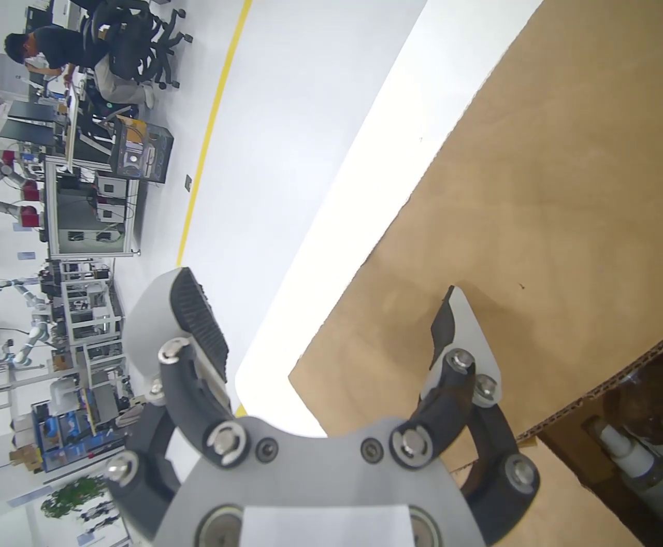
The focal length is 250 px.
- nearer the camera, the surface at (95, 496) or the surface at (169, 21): The surface at (169, 21)
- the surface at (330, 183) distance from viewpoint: 1.15 metres
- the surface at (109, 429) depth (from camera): 3.89 metres
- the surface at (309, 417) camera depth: 0.46 metres
